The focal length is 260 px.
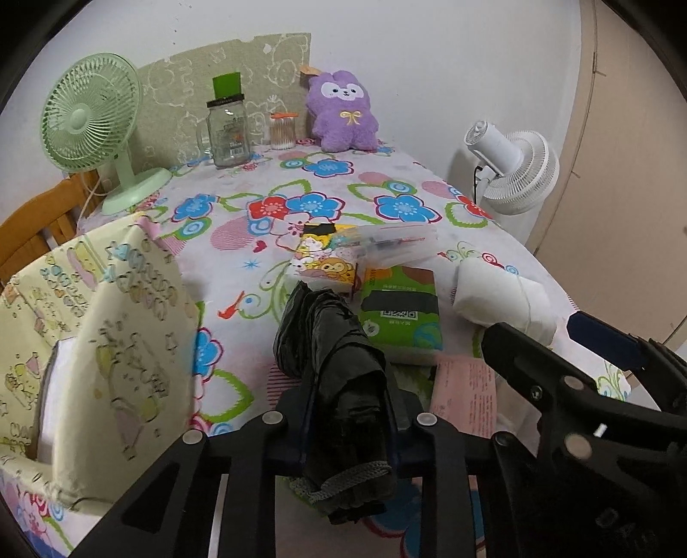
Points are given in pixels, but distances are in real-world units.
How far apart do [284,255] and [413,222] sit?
122mm

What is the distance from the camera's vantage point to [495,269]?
20.2cm

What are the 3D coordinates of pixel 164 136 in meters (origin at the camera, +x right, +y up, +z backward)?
(-0.417, 0.374, -0.410)

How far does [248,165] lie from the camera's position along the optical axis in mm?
420

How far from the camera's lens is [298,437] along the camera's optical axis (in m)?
0.071

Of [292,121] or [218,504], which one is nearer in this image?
[218,504]

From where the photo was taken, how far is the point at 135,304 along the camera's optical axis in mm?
96

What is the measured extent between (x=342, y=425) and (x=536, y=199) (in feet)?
2.367

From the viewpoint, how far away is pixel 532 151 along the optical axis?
49.4 cm

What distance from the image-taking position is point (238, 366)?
0.162 metres

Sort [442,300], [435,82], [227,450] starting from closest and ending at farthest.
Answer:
[227,450], [442,300], [435,82]

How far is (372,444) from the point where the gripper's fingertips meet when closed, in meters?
0.051

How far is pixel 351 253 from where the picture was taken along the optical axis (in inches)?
7.89

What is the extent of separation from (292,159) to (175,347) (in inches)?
16.38

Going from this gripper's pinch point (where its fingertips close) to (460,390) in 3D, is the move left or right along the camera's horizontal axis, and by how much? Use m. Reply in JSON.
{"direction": "right", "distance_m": 0.066}

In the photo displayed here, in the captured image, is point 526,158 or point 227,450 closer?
point 227,450

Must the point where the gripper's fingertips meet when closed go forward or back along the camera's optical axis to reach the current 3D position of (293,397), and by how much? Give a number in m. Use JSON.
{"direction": "back", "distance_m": 0.042}

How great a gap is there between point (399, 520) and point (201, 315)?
0.198m

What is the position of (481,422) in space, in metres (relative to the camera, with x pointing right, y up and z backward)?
(0.072, -0.065, -0.116)

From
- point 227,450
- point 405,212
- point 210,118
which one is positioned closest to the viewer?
point 227,450

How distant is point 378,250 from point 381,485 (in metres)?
0.153

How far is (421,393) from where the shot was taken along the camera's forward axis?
0.154 m

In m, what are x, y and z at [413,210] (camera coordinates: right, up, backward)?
(0.083, 0.110, -0.305)

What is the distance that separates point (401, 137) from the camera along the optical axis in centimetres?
61.8

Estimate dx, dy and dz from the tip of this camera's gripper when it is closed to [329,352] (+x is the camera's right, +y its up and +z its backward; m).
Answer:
(-0.005, 0.016, 0.039)

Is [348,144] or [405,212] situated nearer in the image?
[405,212]

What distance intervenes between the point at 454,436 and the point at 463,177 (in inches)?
36.10
